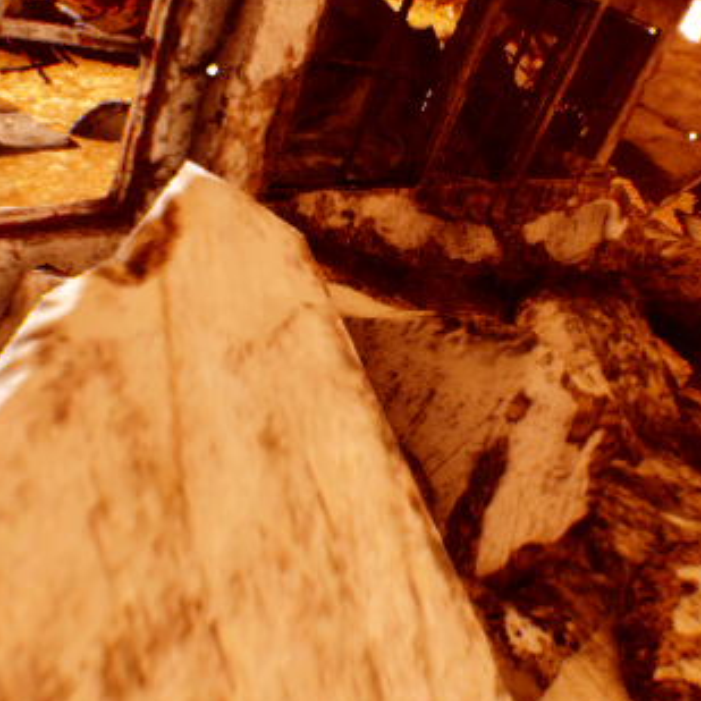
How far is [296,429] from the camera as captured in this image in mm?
2067

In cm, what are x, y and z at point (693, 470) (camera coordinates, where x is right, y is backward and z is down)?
(209, -441, 71)

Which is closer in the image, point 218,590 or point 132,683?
point 132,683

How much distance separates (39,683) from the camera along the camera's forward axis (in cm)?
155

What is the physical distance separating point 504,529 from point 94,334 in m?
2.00

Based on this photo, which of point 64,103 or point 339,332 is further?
point 64,103

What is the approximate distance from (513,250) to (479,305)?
1.28 ft

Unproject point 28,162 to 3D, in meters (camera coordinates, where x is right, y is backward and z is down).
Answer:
(-2.06, -4.68, -1.24)

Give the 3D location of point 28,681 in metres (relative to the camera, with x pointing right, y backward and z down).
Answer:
(-0.62, -1.54, 0.63)

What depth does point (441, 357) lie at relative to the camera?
9.35 ft

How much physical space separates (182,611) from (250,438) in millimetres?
435

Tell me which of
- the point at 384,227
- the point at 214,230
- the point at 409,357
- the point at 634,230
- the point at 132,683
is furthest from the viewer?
the point at 634,230

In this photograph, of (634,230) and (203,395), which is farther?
(634,230)

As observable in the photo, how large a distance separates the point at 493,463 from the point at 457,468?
5.8 inches

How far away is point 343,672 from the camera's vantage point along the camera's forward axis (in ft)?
6.37

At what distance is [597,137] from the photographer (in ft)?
21.7

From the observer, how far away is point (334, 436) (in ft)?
7.00

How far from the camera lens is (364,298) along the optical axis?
10.7 ft

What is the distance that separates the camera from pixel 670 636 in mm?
3101

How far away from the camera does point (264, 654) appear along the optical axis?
6.02 feet

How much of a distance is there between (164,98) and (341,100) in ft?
9.66

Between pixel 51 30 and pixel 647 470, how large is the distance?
148 inches

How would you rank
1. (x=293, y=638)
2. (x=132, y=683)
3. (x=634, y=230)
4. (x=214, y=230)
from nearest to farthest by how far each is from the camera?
(x=132, y=683), (x=293, y=638), (x=214, y=230), (x=634, y=230)
